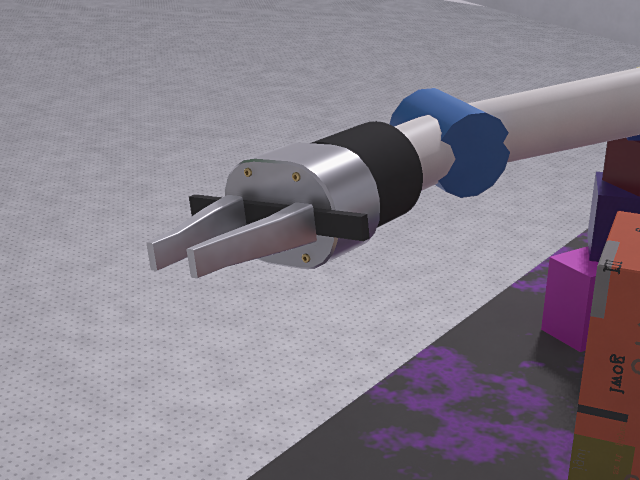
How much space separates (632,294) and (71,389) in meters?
1.73

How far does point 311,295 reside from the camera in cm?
248.2

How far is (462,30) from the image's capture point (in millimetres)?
5111

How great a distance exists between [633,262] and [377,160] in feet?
0.54

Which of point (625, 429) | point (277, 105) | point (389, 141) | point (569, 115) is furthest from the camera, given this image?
point (277, 105)

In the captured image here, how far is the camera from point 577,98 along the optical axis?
68.3 centimetres

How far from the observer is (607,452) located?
52.4 cm

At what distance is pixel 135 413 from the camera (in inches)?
79.12

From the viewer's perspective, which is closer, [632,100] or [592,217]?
[632,100]

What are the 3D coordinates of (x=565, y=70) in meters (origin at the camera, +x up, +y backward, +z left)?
(0.694, -4.459, -1.005)

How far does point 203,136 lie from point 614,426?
309.1cm

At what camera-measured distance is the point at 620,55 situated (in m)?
4.73

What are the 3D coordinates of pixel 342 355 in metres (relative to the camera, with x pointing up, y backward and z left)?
(-0.237, -2.230, -0.046)

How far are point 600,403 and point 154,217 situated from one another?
8.018 ft

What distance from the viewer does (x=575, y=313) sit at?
2.744 ft

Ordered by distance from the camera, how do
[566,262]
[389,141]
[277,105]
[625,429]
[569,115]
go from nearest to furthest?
[625,429] < [389,141] < [569,115] < [566,262] < [277,105]

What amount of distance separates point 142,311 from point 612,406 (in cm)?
194.8

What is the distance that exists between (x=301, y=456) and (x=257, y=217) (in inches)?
7.72

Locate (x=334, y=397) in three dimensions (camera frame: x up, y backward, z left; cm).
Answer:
(-30.1, -207.9, -2.8)

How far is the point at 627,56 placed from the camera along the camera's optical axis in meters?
4.71

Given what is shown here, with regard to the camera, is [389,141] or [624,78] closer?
[389,141]

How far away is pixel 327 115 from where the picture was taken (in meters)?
3.79
